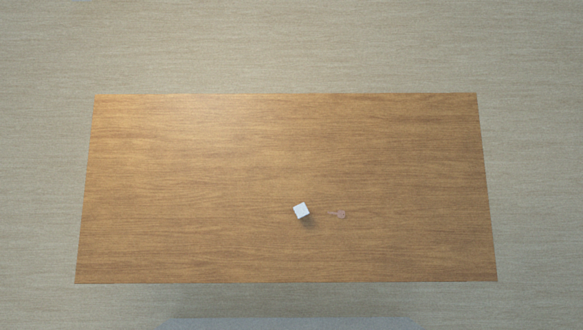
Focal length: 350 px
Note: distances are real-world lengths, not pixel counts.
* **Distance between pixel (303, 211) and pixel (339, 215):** 11.7 centimetres
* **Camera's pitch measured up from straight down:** 11°
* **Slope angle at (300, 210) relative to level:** 0°
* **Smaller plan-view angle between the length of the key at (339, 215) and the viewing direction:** 81°
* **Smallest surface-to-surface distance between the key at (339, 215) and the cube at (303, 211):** 5.6 centimetres
